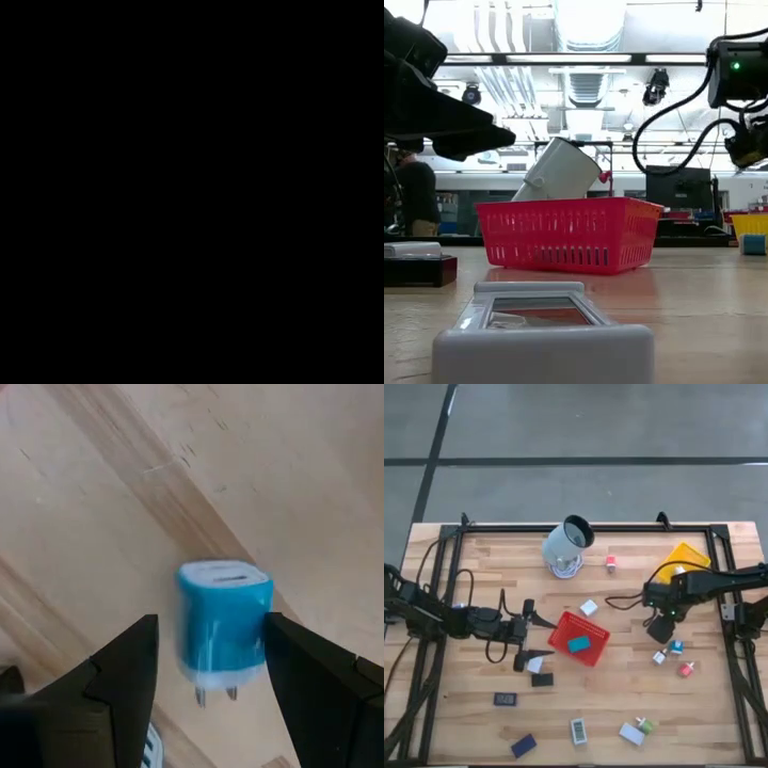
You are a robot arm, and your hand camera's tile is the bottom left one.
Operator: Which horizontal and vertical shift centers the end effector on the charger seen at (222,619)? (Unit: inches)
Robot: You'd go 0.0 inches right and 0.2 inches up.
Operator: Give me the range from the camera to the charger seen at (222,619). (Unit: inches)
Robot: Approximately 4.2 inches.
